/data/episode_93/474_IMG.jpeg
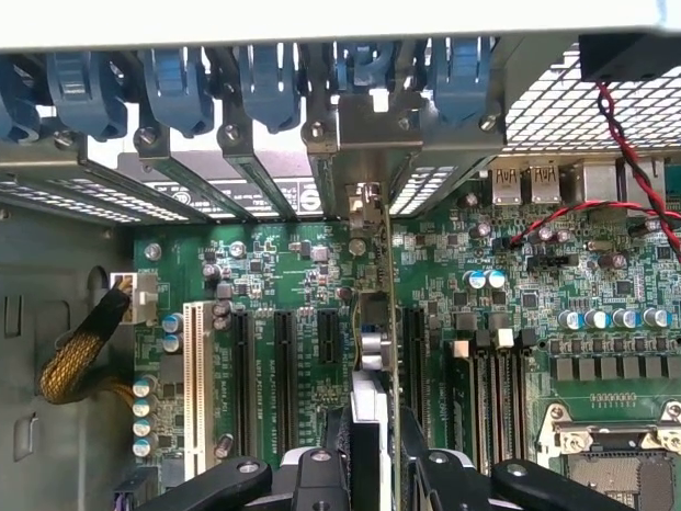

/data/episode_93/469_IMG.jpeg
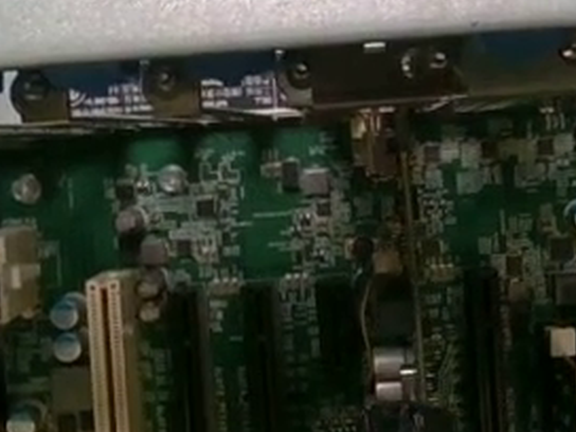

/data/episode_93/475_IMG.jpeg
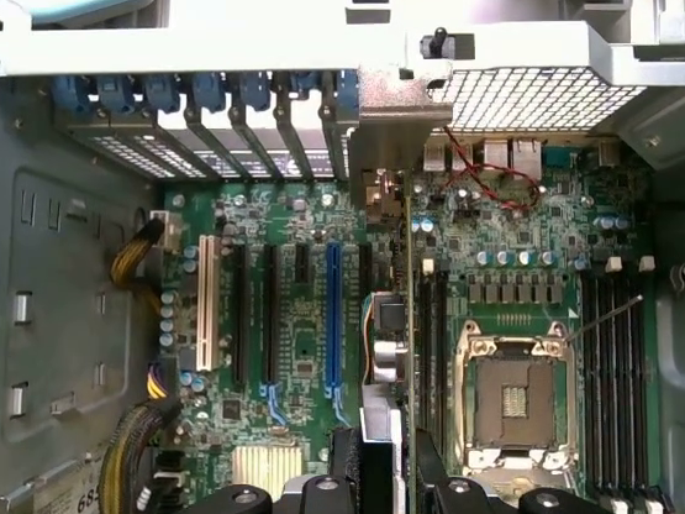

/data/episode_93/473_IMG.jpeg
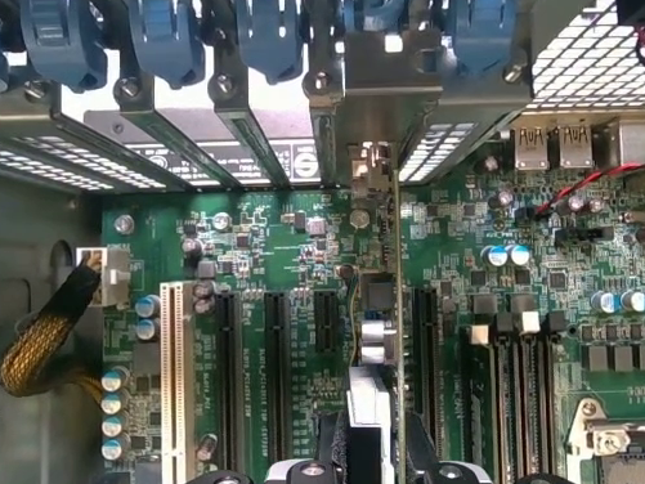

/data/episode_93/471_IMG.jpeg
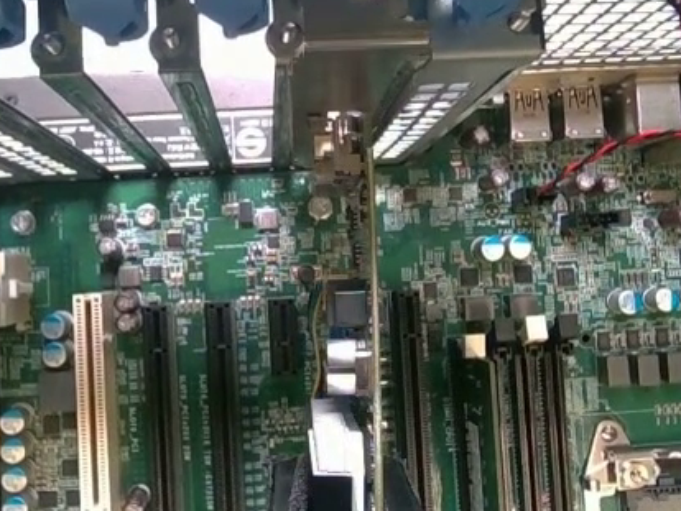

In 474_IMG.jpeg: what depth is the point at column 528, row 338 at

7.4in

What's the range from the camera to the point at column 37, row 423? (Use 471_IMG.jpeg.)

8.2in

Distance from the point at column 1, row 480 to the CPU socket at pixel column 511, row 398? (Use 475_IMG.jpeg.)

10.7in

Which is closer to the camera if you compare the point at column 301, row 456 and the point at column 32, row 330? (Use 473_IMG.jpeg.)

The point at column 32, row 330

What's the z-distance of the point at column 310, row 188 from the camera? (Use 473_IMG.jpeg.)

8.6in

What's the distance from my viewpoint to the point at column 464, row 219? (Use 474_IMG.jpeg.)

8.4in

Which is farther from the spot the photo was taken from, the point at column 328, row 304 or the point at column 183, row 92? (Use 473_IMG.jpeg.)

The point at column 328, row 304

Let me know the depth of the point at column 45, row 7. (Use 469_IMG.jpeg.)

3.3in

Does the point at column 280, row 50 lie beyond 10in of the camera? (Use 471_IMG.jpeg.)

No

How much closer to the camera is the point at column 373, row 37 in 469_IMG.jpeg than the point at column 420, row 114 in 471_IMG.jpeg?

2.7in

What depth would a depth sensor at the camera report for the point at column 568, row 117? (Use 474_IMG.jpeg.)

5.6in

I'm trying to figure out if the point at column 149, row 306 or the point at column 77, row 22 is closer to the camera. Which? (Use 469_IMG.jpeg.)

The point at column 77, row 22

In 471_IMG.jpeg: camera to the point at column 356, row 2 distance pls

4.3in

